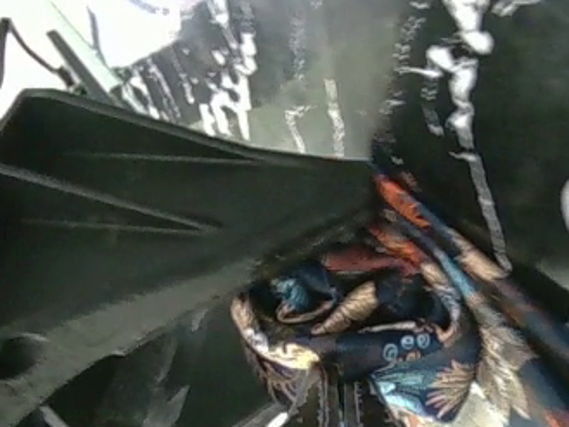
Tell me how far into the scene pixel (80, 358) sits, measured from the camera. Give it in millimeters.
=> Approximately 127 millimetres.
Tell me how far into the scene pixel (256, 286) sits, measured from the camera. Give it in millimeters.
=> Approximately 153 millimetres.
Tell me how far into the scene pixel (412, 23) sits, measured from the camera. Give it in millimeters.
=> Approximately 112 millimetres.
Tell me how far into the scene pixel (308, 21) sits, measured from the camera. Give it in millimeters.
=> Approximately 146 millimetres.
